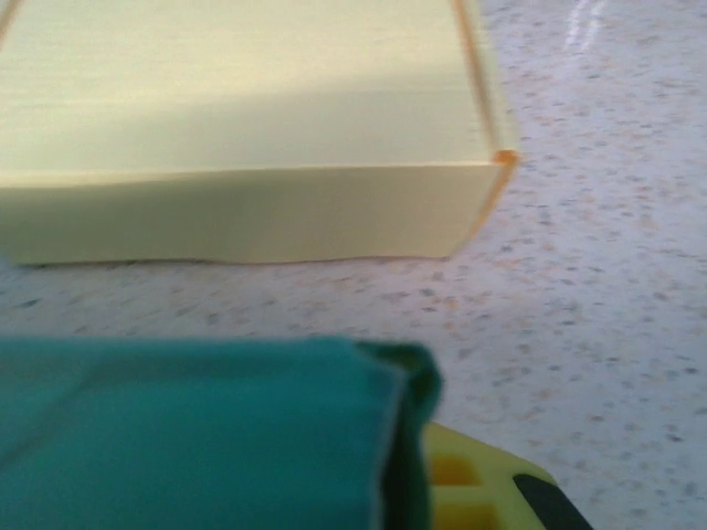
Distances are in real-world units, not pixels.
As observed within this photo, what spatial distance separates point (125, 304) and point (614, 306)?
0.510 ft

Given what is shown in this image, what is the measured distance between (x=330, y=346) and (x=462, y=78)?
0.287 ft

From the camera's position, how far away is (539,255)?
14.7cm

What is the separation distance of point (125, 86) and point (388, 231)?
0.085 metres

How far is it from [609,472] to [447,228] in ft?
0.263

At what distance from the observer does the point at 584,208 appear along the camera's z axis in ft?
0.514

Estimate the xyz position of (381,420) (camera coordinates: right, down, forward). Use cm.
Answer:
(0.5, 2.9, 8.3)

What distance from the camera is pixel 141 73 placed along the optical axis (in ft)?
0.401

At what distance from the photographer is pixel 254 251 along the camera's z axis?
0.134m

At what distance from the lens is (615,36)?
0.204 m

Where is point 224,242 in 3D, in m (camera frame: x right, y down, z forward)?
(-0.039, -0.008, 0.130)

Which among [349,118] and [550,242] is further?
[550,242]

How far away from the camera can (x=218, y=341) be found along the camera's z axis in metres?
0.129

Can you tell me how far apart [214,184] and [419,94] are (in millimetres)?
61

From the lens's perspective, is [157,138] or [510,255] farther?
[510,255]

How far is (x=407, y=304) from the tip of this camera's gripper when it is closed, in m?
0.052

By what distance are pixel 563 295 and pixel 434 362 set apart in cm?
5.0

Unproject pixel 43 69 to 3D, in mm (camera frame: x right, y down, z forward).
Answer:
(-89, -57, 122)

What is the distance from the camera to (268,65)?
125mm

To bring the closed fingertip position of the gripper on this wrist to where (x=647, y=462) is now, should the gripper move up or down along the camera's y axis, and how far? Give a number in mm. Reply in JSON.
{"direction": "down", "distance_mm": 18}

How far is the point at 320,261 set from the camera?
0.143 m

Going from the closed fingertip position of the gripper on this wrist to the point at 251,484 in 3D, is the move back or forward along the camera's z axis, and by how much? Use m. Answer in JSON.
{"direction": "back", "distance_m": 0.030}

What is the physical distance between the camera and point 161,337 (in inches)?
5.07

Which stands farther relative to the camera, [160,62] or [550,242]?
[550,242]

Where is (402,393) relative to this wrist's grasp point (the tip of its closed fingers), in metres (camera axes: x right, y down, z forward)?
(0.013, 0.002, 0.035)
